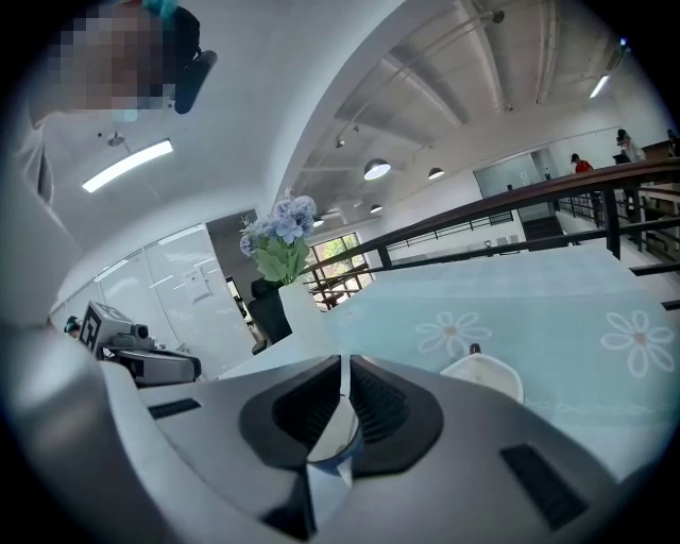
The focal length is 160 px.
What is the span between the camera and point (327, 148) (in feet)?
9.72

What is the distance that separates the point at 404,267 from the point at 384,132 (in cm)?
394.6

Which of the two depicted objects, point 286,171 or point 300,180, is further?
point 300,180

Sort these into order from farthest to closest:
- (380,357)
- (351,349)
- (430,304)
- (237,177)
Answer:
(237,177)
(430,304)
(351,349)
(380,357)

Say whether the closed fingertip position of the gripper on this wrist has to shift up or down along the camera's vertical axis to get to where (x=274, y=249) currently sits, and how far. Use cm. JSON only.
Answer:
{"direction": "up", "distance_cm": 9.6}

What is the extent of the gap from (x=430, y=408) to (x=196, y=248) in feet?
10.20

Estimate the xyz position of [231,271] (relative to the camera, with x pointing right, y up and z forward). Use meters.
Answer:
(-2.935, 0.066, 3.725)

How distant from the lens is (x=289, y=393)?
5.9cm

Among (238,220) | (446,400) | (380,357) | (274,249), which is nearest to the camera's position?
(446,400)

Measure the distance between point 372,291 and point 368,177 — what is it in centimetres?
271.7

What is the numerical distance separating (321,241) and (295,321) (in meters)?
5.50

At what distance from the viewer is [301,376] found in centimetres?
7.4

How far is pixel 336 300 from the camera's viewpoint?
1140mm

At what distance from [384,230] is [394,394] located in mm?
6995

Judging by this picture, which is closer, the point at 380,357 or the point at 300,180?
the point at 380,357

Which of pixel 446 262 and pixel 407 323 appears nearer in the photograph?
pixel 407 323

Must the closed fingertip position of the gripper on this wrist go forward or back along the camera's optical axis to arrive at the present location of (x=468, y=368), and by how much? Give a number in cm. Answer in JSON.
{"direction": "forward", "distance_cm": 4.4}

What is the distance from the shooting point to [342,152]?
11.007 feet

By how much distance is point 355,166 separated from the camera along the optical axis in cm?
410.1

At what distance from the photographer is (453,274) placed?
541mm

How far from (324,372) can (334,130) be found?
3.66 metres

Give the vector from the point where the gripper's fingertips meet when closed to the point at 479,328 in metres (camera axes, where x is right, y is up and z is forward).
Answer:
(0.277, -0.055, 0.144)

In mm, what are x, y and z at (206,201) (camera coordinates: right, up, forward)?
(-2253, 1204, 2052)

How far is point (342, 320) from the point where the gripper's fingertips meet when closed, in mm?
481

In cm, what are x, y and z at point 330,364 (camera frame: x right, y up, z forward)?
(-0.8, -5.8, 9.4)

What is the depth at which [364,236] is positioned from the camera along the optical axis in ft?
21.43

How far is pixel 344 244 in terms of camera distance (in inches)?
244.98
